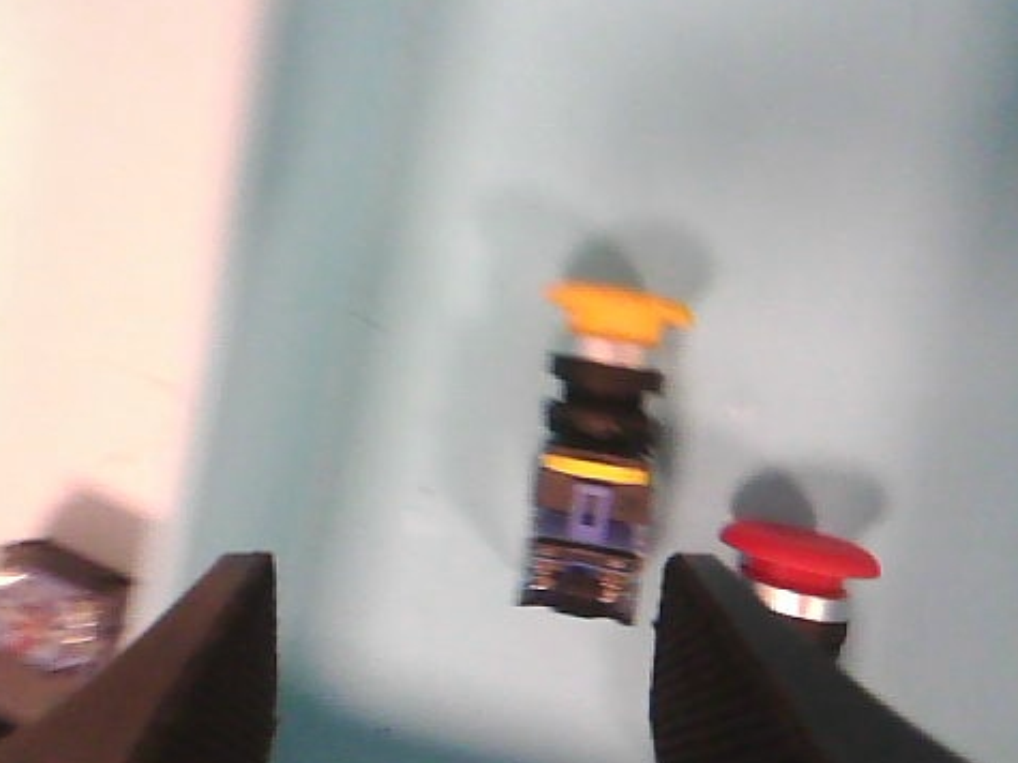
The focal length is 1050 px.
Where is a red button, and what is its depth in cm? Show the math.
Location: (815, 562)
Endpoints: (792, 588), (805, 530)
Span in pixels = √((805 - 792)² + (588 - 530)²) = 59 px
Physical span ≈ 1.4 cm
Distance = focal length · physical span / span in pixels = 1050 · 1.4 / 59 = 24.9 cm
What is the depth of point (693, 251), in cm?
28.0
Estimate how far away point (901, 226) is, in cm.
27.6
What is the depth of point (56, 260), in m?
0.295
